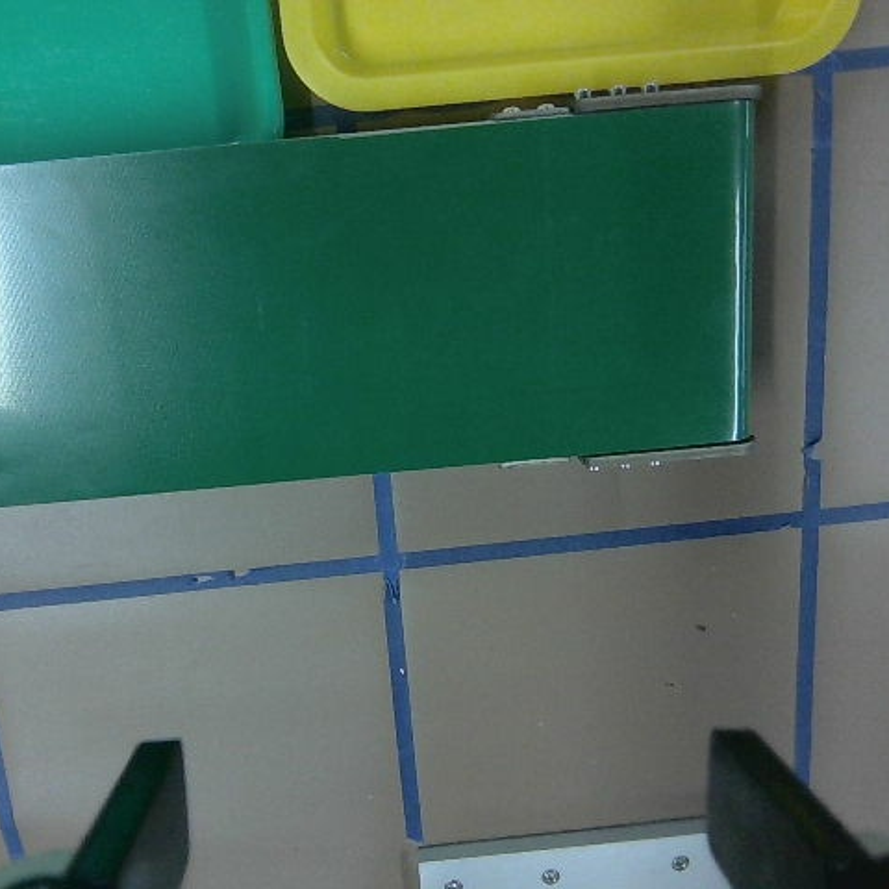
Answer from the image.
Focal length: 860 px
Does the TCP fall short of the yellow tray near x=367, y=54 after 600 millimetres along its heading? Nope
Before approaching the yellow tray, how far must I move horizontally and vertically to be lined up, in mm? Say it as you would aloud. Left: eighteen millimetres, then up: two hundred sixteen millimetres
